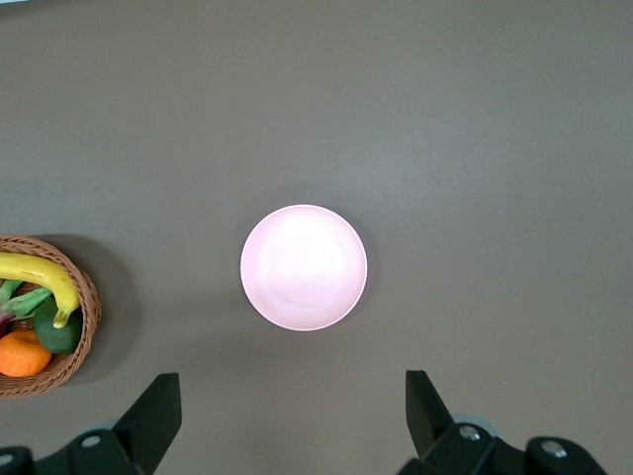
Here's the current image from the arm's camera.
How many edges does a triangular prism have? A triangular prism has nine edges.
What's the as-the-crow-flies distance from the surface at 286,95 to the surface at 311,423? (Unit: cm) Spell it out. fifty-three centimetres
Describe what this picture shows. A pink plate sits on a plain grey surface, with a wicker basket of fruit and vegetables at the left edge and two black gripper fingers at the bottom.
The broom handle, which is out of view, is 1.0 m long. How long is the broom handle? The broom handle is 1.0 m long.
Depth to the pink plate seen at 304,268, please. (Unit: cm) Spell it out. sixty-one centimetres
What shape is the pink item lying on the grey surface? The pink item is round.
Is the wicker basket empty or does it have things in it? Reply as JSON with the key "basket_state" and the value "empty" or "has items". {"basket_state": "has items"}
